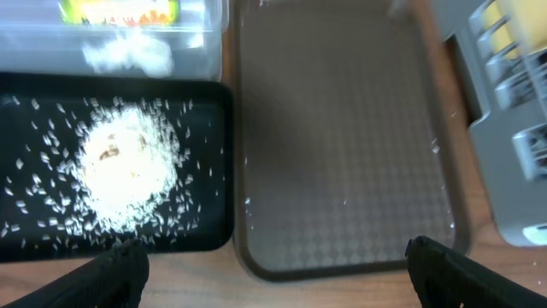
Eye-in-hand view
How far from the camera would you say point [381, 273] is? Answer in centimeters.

32.6 centimeters

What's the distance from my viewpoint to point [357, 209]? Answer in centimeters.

34.4 centimeters

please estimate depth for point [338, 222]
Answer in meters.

0.335 meters

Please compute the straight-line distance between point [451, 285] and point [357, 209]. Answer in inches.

11.1 inches

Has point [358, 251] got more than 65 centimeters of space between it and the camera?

nope

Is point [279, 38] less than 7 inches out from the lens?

nope

